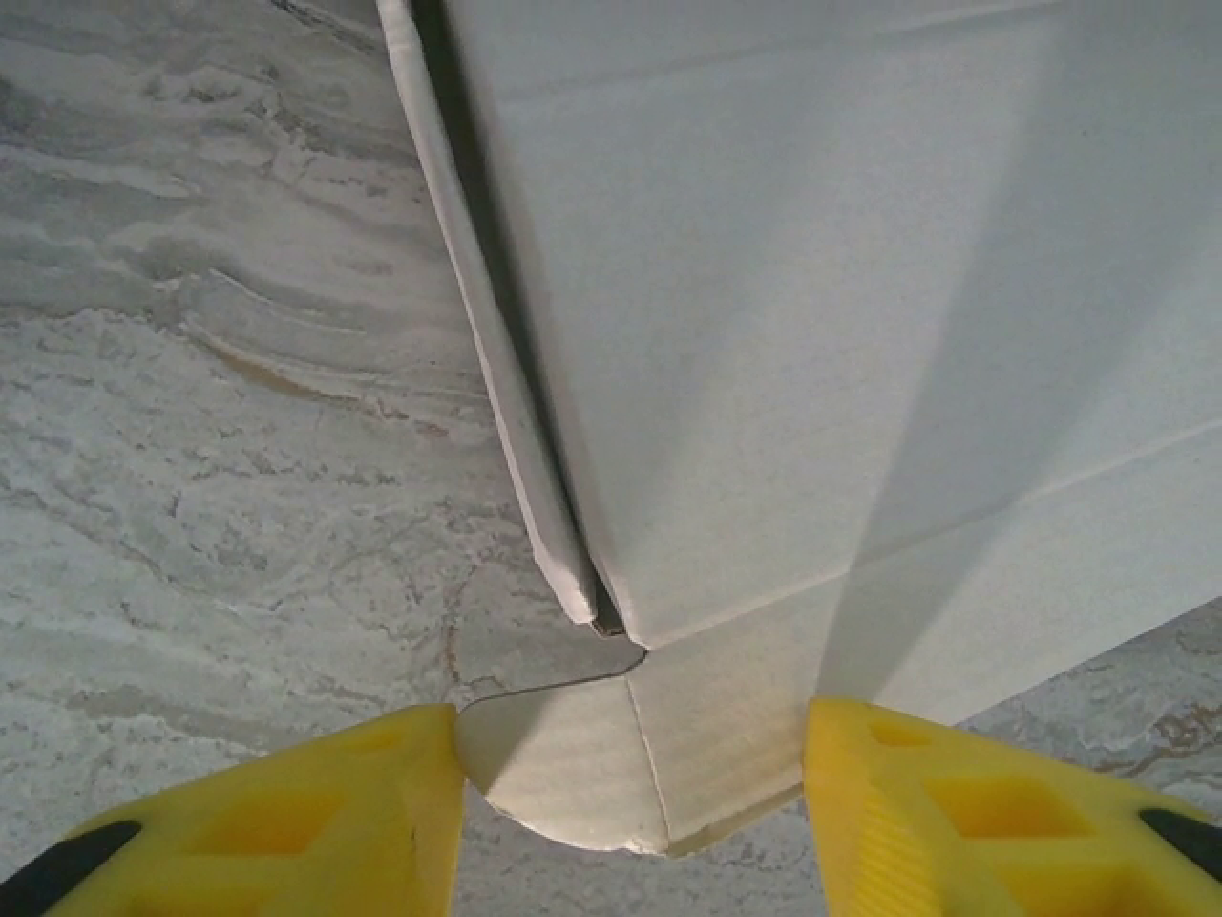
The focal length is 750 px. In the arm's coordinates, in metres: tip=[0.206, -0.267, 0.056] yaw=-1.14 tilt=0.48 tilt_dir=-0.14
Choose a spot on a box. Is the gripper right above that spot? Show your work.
Box: at (837, 501)
Going straight down, the gripper lands at: (630, 741)
Offset right in the picture ~ 0.028 m
Offset up in the picture ~ 0.029 m
Picture right, in the arm's axes = (cos(yaw), sin(yaw)) = (cos(-1.14), sin(-1.14)) = (0.418, -0.909)
Picture up, in the arm's axes = (-sin(yaw), cos(yaw)) = (0.909, 0.418)
Move = offset right * picture right + offset up * picture up = 0.028 * (0.418, -0.909) + 0.029 * (0.909, 0.418) = (0.038, -0.013) m
Target = tip + move = (0.206, -0.267) + (0.038, -0.013) = (0.244, -0.280) m
Length of the move = sqrt(0.038**2 + (-0.013)**2) = 0.040 m
Lined up (within 0.02 m)? 0.040 >= 0.02, so no
